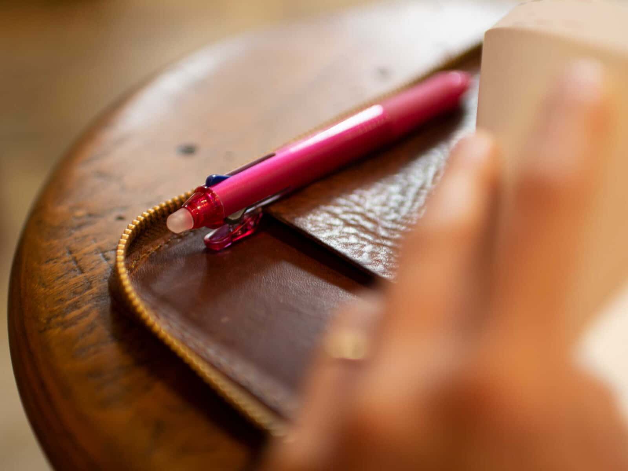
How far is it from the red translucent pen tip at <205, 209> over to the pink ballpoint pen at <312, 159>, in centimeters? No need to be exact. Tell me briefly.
Around 5 cm, point to point.

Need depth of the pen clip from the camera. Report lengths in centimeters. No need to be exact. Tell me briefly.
Roughly 29 cm.

